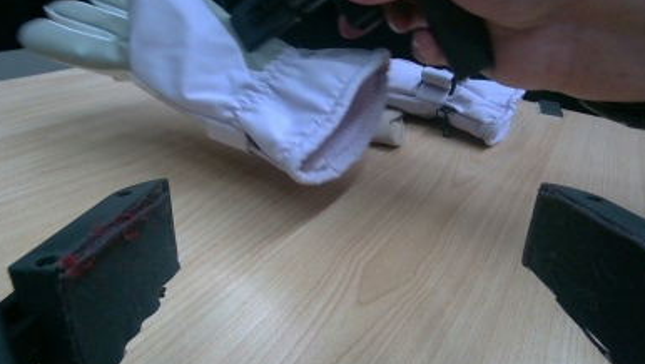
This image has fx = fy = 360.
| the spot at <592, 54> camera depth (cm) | 15.3 |
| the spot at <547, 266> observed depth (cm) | 8.1 |
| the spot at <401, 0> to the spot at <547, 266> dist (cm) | 16.3 |
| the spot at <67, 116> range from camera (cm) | 32.4 |
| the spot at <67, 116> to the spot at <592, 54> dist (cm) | 38.5 |
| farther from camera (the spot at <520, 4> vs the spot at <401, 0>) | spot at <401, 0> |
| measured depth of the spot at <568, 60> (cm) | 16.0 |
